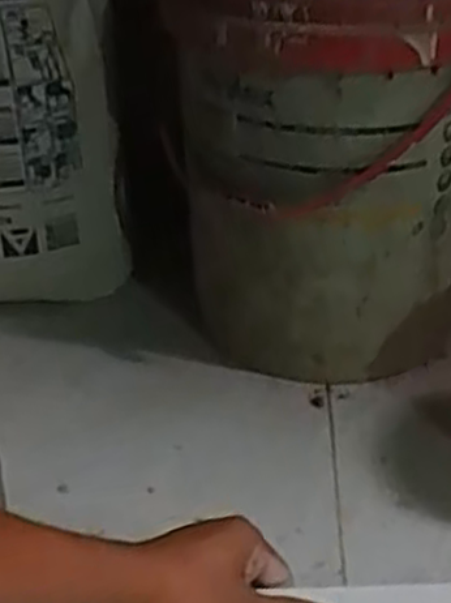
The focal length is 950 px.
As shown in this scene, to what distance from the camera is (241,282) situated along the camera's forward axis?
863 millimetres

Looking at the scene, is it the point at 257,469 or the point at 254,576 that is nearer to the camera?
the point at 254,576

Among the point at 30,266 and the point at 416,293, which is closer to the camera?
the point at 416,293

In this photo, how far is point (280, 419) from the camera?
0.848 metres

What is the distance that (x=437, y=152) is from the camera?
78.1 centimetres

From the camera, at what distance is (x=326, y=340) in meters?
0.887

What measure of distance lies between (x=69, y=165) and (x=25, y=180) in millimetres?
44

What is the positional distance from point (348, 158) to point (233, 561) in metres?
0.354

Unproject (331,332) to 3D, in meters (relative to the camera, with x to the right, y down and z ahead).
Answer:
(0.099, 0.028, 0.882)

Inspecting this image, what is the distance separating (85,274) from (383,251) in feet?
1.090

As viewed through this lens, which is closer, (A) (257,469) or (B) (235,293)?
(A) (257,469)

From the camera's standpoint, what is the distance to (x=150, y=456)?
81.1cm

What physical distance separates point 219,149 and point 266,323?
176 millimetres

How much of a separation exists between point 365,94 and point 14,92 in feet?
1.092

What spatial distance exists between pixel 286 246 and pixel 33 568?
443 mm

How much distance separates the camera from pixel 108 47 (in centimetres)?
98.2

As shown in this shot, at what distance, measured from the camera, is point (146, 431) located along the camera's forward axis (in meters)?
0.849

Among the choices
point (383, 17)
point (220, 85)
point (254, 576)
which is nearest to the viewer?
point (254, 576)

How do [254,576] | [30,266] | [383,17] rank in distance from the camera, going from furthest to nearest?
[30,266]
[383,17]
[254,576]

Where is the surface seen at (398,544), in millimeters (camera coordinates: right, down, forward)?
(133, 186, 731)

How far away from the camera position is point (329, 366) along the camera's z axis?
901mm

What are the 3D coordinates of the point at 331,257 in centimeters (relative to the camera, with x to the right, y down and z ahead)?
(9.4, -3.9, 83.4)

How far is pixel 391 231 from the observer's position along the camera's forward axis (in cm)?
81.3
